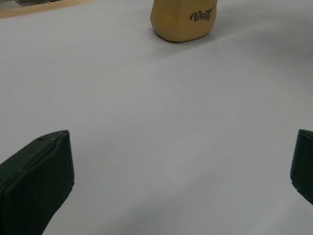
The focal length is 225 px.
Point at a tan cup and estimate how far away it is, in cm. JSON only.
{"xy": [184, 19], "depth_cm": 26.2}
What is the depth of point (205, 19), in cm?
27.4
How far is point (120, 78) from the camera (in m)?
0.23
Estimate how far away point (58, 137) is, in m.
0.08
